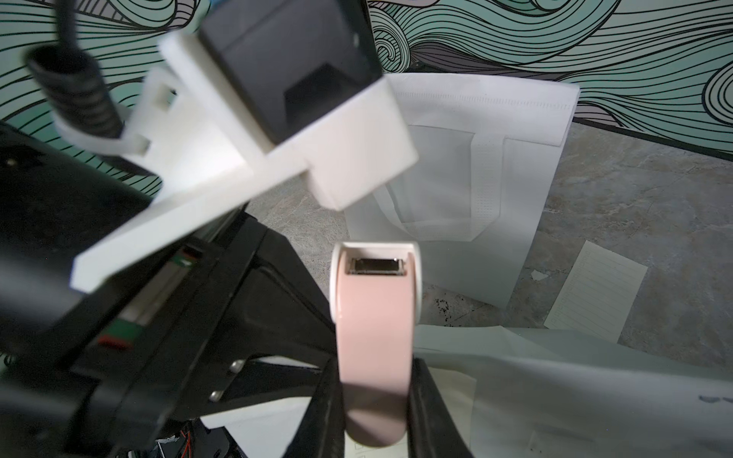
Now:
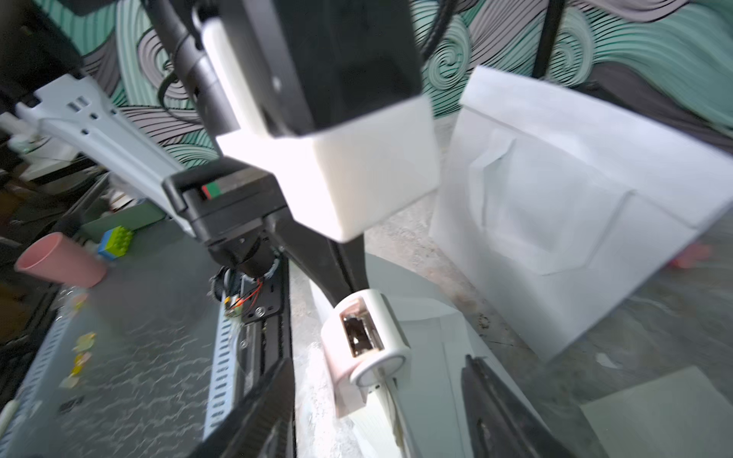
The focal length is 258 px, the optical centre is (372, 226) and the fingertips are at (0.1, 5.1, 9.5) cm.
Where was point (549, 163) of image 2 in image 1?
[431, 142]
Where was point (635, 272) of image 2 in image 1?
[536, 199]
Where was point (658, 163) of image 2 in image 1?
[512, 106]
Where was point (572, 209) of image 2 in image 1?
[469, 172]
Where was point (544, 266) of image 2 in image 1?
[470, 232]
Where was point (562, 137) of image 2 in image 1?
[430, 115]
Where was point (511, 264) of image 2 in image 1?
[442, 245]
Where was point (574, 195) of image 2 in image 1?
[464, 160]
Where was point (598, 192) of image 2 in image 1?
[481, 148]
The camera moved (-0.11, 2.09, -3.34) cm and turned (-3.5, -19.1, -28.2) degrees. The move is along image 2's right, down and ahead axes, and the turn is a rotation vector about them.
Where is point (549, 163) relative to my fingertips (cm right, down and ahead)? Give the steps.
Same point in image 1: (431, 142)
Lens distortion: small, but non-square pixels can throw off triangulation
Depth ~ 25.0 cm
Right of the camera ~ 17.1 cm
Down from the camera ~ -5.7 cm
From the fingertips = (right, down, depth) - fingertips = (17.1, -5.7, 25.0) - (0.1, 5.1, 9.5) = (17.0, -10.8, 15.5) cm
Would closing now pinch that exact spot? no
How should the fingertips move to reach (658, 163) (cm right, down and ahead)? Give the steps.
Same point in image 1: (512, 106)
Lens distortion: small, but non-square pixels can throw off triangulation
Depth ~ 18.6 cm
Right of the camera ~ 20.7 cm
Down from the camera ~ -4.3 cm
From the fingertips = (right, down, depth) - fingertips = (20.7, -4.3, 18.6) - (0.1, 5.1, 9.5) = (20.6, -9.4, 9.1) cm
Would closing now pinch that exact spot? no
